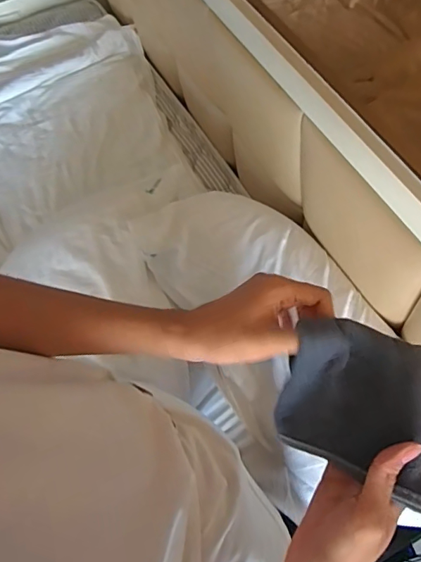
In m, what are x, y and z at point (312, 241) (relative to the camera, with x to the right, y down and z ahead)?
(0.200, -0.079, 0.825)

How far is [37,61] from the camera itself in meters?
1.342

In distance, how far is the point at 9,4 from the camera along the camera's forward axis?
1.441 metres

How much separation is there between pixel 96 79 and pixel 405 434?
4.221 feet

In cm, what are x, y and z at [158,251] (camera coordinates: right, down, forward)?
(-7.7, -5.7, 83.0)

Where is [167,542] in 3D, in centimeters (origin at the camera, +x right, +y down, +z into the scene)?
(-2.3, 18.3, 34.8)

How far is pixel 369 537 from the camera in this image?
27.6 cm

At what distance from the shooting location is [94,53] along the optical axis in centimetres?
133.0

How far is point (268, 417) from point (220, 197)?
16.83 inches

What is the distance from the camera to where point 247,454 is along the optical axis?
0.904 meters

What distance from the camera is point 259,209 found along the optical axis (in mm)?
857

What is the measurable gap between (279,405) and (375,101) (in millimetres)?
821

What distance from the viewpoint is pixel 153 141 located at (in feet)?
4.029

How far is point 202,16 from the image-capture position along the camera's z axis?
34.17 inches

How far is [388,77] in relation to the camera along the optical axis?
3.024 ft
